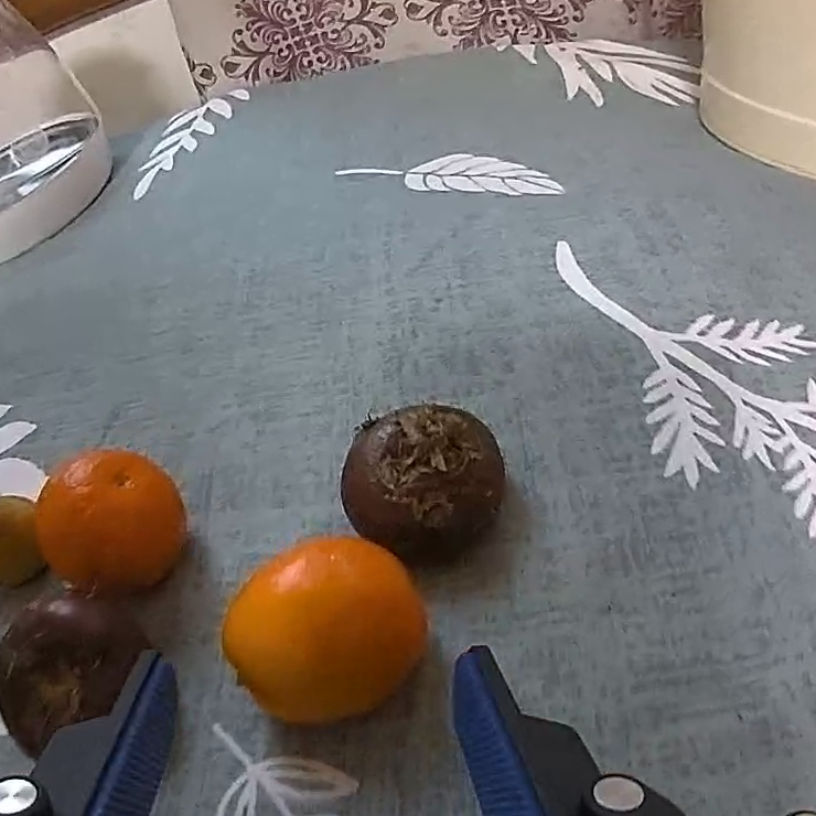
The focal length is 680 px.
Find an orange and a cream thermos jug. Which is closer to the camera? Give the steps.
Orange: pixel (323, 631), depth: about 12.8 cm
Cream thermos jug: pixel (776, 19), depth: about 19.1 cm
Depths: 12.8 < 19.1
Answer: orange
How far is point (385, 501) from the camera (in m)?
0.15
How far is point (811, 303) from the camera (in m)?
0.18
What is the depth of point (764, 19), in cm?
19.7
